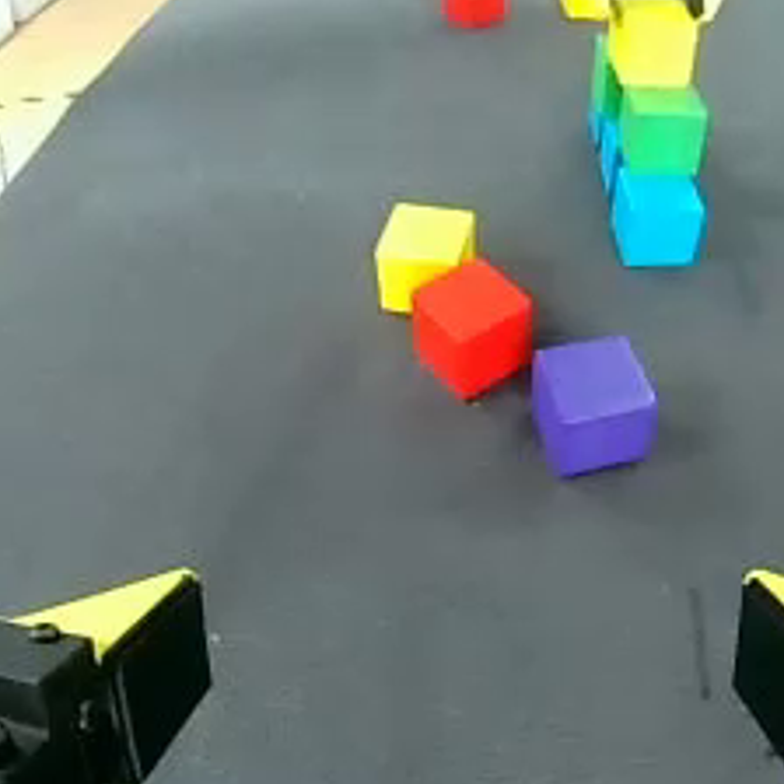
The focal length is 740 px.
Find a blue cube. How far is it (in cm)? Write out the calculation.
Pixel: (659, 211)
Endpoints: (614, 218), (705, 218)
Size in the image = 705 - 614 = 91 px
Actual size ≈ 3.7 cm
Distance = focal length · actual size / size in the image = 740 · 3.7 / 91 = 30.1 cm
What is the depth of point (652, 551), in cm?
21.3
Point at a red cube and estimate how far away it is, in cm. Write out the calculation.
Pixel: (470, 313)
Endpoints: (444, 273), (503, 380)
Size in the image = √((503 - 444)² + (380 - 273)²) = 122 px
Actual size ≈ 4.1 cm
Distance = focal length · actual size / size in the image = 740 · 4.1 / 122 = 24.9 cm
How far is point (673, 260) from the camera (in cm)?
30.1
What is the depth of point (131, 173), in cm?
35.3
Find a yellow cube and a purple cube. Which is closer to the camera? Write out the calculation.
Yellow cube: pixel (425, 243), depth ≈ 26.5 cm
Purple cube: pixel (589, 386), depth ≈ 22.0 cm
Comparison: 22.0 < 26.5
Closer: purple cube
